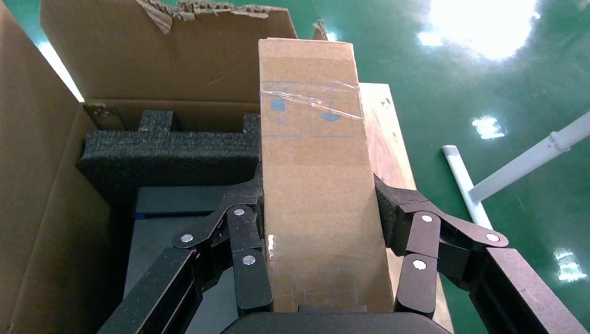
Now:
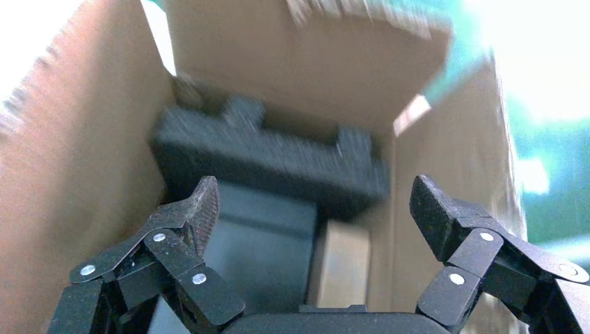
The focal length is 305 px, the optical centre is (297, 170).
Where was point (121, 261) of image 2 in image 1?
on the gripper
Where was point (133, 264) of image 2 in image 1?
on the gripper
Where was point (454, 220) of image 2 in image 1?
on the gripper
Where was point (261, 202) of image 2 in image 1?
[196, 195]
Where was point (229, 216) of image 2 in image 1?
[170, 213]
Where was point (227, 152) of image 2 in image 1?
[149, 156]
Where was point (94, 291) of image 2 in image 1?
on the gripper
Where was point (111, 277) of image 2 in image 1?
on the gripper
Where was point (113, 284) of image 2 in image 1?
on the gripper
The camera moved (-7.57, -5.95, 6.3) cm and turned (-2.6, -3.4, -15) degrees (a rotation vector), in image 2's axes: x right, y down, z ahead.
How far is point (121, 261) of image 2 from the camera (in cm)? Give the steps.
Match in image 1: it moves with the camera, so can't triangulate
Depth by eye ≈ 9.0 cm
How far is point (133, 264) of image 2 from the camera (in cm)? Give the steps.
Match in image 1: it moves with the camera, so can't triangulate
Depth by eye ≈ 9.4 cm
